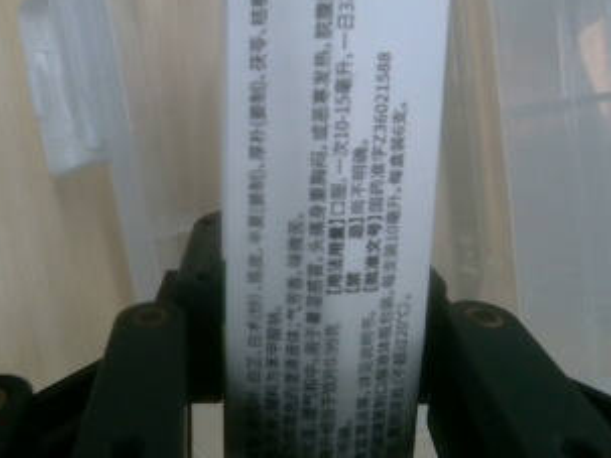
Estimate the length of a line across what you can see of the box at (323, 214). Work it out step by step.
True span: about 3.2 cm
Opposite edges: (222, 213), (432, 217)
Apparent span = sqrt((432 - 222)^2 + (217 - 213)^2) = 210 px
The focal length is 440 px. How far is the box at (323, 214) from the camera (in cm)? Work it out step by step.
Depth = focal length * true span / apparent span = 440 * 3.2 / 210 = 6.7 cm
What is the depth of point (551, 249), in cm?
27.2
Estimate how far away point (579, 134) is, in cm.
26.3
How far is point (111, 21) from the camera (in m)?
0.228
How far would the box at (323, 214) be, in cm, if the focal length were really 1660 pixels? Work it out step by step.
Depth = focal length * true span / apparent span = 1660 * 3.2 / 210 = 25.3 cm
